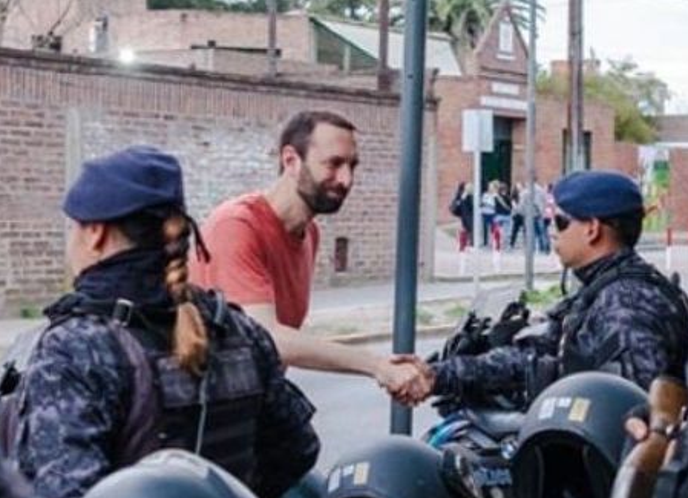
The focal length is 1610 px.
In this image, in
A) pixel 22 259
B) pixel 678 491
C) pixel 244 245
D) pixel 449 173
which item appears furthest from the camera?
pixel 449 173

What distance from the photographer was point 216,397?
3310 millimetres

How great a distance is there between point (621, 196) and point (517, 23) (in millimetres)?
49816

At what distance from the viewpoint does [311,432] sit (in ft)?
12.3

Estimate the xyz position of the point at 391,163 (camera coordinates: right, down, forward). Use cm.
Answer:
(81, -146, 2737)

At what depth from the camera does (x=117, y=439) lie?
3077 millimetres

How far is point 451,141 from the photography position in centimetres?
4511

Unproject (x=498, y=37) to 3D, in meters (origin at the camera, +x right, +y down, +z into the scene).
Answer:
(4.89, -6.68, 50.82)

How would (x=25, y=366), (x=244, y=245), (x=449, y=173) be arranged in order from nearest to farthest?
(x=25, y=366) → (x=244, y=245) → (x=449, y=173)

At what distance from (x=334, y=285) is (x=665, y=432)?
2286cm

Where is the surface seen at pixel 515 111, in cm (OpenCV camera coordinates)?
(514, -413, 4805)

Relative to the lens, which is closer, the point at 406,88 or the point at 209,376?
the point at 209,376

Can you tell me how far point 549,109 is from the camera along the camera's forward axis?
4838cm

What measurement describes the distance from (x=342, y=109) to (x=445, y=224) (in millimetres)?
18043

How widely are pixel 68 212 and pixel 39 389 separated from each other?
0.46m

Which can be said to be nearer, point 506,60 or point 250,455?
point 250,455

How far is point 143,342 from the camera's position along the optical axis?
321 cm

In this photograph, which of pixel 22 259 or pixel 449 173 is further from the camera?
pixel 449 173

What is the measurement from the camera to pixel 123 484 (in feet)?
7.45

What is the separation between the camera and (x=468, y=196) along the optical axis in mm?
37459

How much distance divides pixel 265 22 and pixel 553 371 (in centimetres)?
5357

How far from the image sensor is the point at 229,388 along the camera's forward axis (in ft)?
11.1

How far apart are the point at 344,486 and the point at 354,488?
40 millimetres
